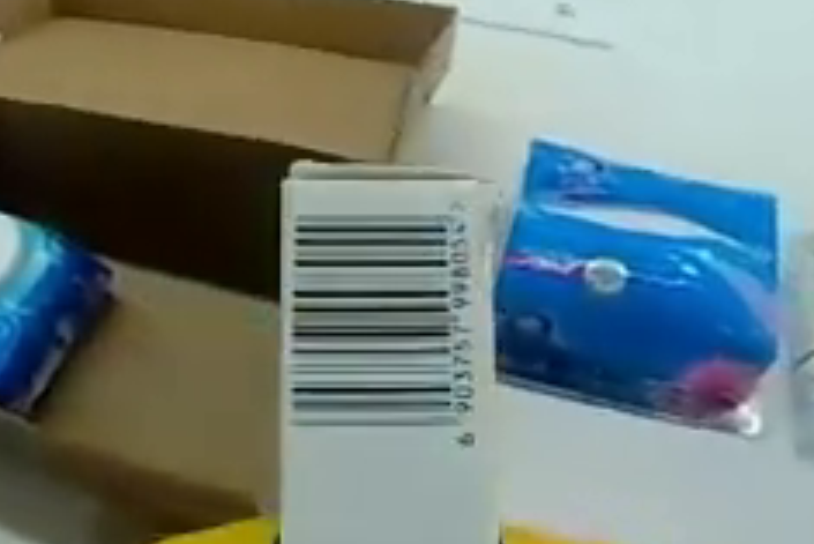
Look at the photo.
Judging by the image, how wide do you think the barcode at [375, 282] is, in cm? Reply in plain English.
The physical width of the barcode at [375, 282] comes out to 2.3 centimeters.
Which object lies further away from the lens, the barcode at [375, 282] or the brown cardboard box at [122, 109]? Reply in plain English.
Of the two, the barcode at [375, 282] and the brown cardboard box at [122, 109], the farther is the brown cardboard box.
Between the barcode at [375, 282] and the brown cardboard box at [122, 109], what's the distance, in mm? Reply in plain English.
The distance separating the barcode at [375, 282] and the brown cardboard box at [122, 109] is roughly 277 millimeters.
